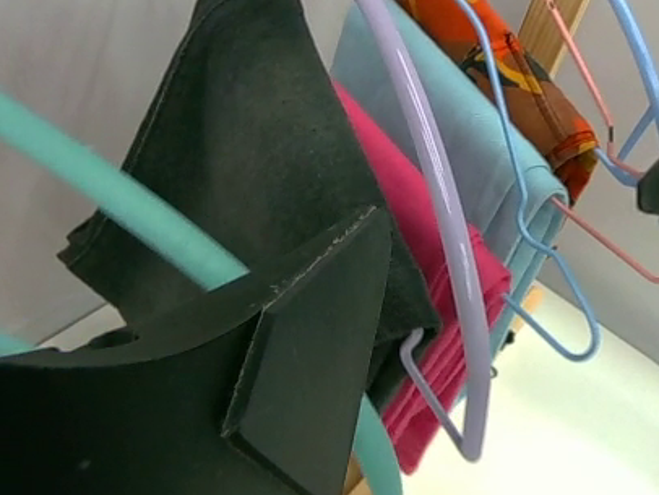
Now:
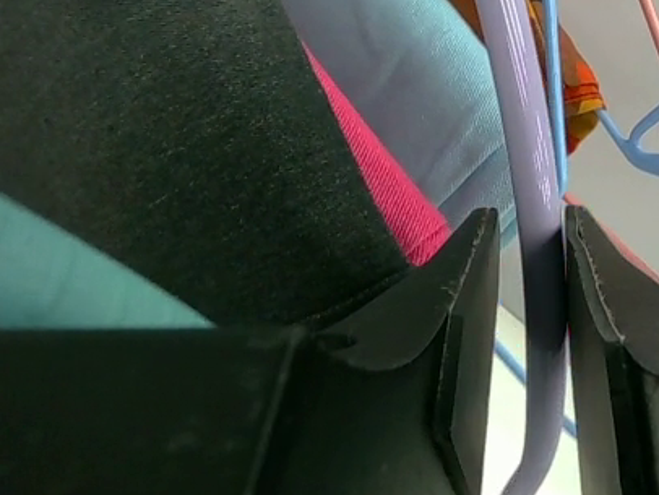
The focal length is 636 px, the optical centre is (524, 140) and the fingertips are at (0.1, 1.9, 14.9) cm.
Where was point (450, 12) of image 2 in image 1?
[481, 99]
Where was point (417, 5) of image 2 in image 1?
[459, 99]
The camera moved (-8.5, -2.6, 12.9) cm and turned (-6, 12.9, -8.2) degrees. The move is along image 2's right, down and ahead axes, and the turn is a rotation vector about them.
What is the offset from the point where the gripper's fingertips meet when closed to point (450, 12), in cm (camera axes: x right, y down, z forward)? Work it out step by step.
Same point in image 1: (481, 99)
Lens distortion: small
Without the rotation = (481, 99) rotated by (6, -12.9, 8.2) degrees = (343, 12)
Shift in x = 343 - 450 = -107 px
Pixels from centre = 343 - 524 = -181 px
Depth = (focal length * move right - pixels from centre * move ahead) / shift = (636 * (-8.5) - (-181) * 12.9) / (-107) = (-5406 - (-2334.9)) / (-107) = -3071.1 / (-107) = 28.7 cm
Right of the camera = (x - centre x) * depth / focal length = (450 - 524) * 28.7 / 636 = -3.3 cm
Down from the camera = (y - centre y) * depth / focal length = (12 - 140) * 28.7 / 636 = -5.8 cm
Offset = (right, down, depth) - fingertips = (-3.3, -5.8, 28.7) - (0.1, 1.9, 14.9) = (-3.4, -7.7, 13.8) cm
Would the fingertips close on that exact spot? no
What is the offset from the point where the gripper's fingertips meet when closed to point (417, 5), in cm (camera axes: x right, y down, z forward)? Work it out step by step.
Same point in image 1: (459, 99)
Lens distortion: small
Without the rotation = (459, 99) rotated by (6, -12.9, 8.2) degrees = (319, 7)
Shift in x = 319 - 417 = -98 px
Pixels from centre = 319 - 524 = -205 px
Depth = (focal length * move right - pixels from centre * move ahead) / shift = (636 * (-8.5) - (-205) * 12.9) / (-98) = (-5406 - (-2644.5)) / (-98) = -2761.5 / (-98) = 28.2 cm
Right of the camera = (x - centre x) * depth / focal length = (417 - 524) * 28.2 / 636 = -4.7 cm
Down from the camera = (y - centre y) * depth / focal length = (5 - 140) * 28.2 / 636 = -6.0 cm
Offset = (right, down, depth) - fingertips = (-4.7, -6.0, 28.2) - (0.1, 1.9, 14.9) = (-4.8, -7.9, 13.3) cm
Would the fingertips close on that exact spot? no
